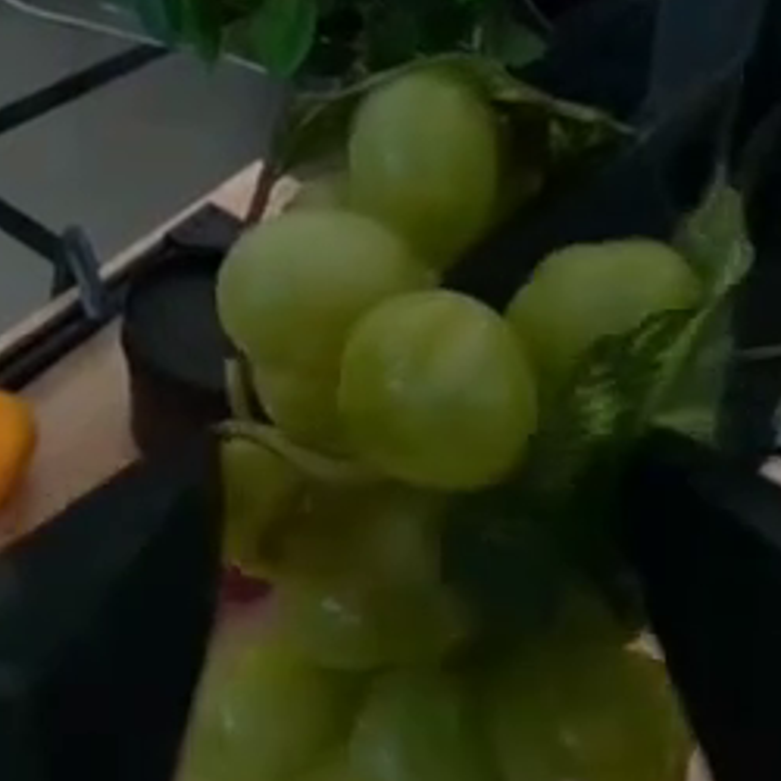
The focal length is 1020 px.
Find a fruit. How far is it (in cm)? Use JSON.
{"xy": [435, 401], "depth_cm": 9.7}
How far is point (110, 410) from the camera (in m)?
0.641
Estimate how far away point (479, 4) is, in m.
0.395
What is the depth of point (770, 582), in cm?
7.9
